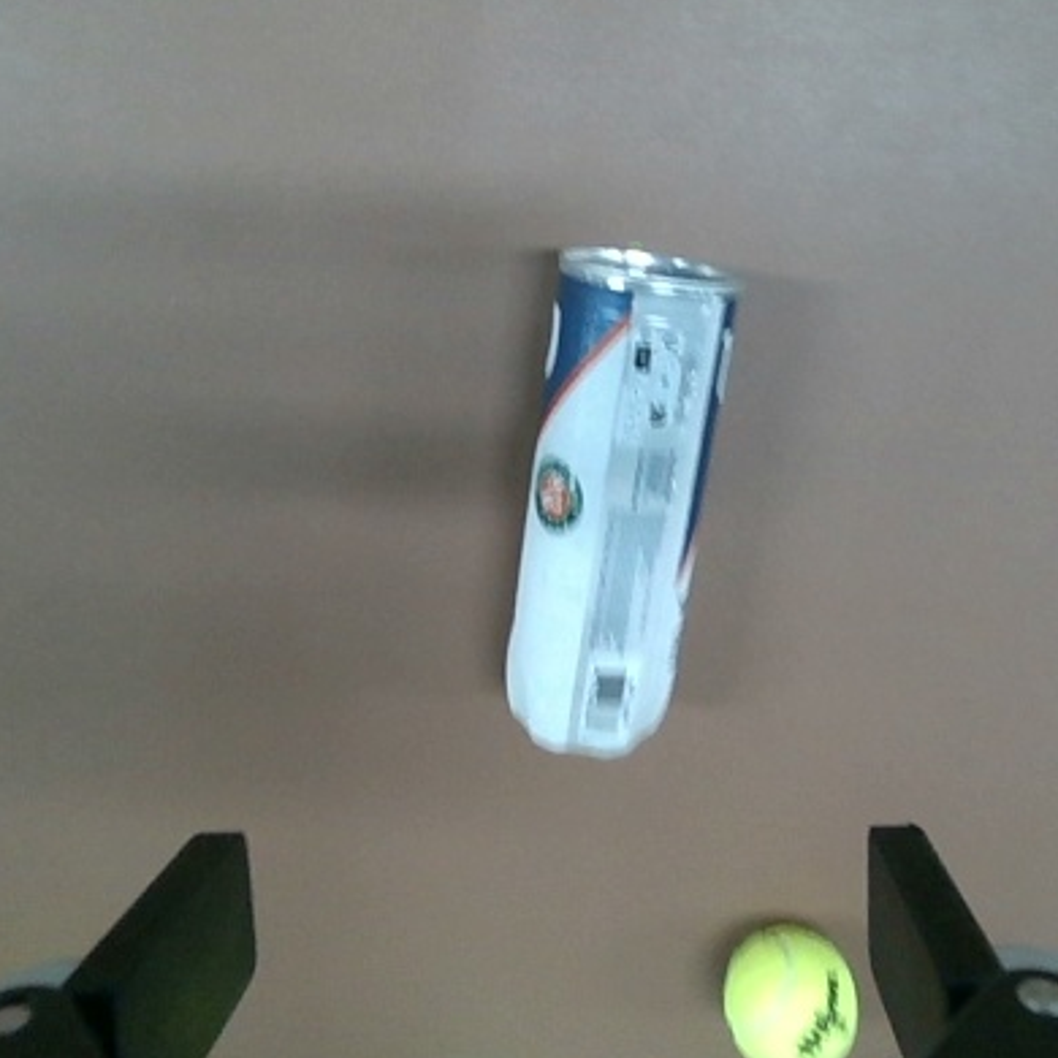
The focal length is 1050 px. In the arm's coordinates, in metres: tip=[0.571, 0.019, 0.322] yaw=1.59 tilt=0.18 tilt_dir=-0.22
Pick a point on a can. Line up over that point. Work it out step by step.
Can: at (630, 500)
Where the gripper would land: (622, 431)
Gap right in the picture ≈ 0.002 m
Gap up in the picture ≈ -0.028 m
Picture right, in the arm's axes = (cos(yaw), sin(yaw)) = (cos(1.59), sin(1.59)) = (-0.019, 1.000)
Picture up, in the arm's axes = (-sin(yaw), cos(yaw)) = (-1.000, -0.019)
Move = gap right × picture right + gap up × picture up = 0.002 × (-0.019, 1.000) + (-0.028) × (-1.000, -0.019) = (0.028, 0.003) m
New position = tip + move = (0.571, 0.019) + (0.028, 0.003) = (0.599, 0.022) m
Distance to move = √(0.028² + 0.003²) = 0.028 m
Lined up before moving (within 0.02 m)? 0.028 ≥ 0.02, so no
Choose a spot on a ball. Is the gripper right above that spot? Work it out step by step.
Ball: at (788, 1005)
Where the gripper would land: (622, 431)
Gap right in the picture ≈ 0.077 m
Gap up in the picture ≈ -0.298 m
Picture right, in the arm's axes = (cos(yaw), sin(yaw)) = (cos(1.59), sin(1.59)) = (-0.019, 1.000)
Picture up, in the arm's axes = (-sin(yaw), cos(yaw)) = (-1.000, -0.019)
Move = gap right × picture right + gap up × picture up = 0.077 × (-0.019, 1.000) + (-0.298) × (-1.000, -0.019) = (0.297, 0.083) m
New position = tip + move = (0.571, 0.019) + (0.297, 0.083) = (0.868, 0.102) m
Distance to move = √(0.297² + 0.083²) = 0.308 m
Lined up (within 0.02 m)? 0.308 ≥ 0.02, so no
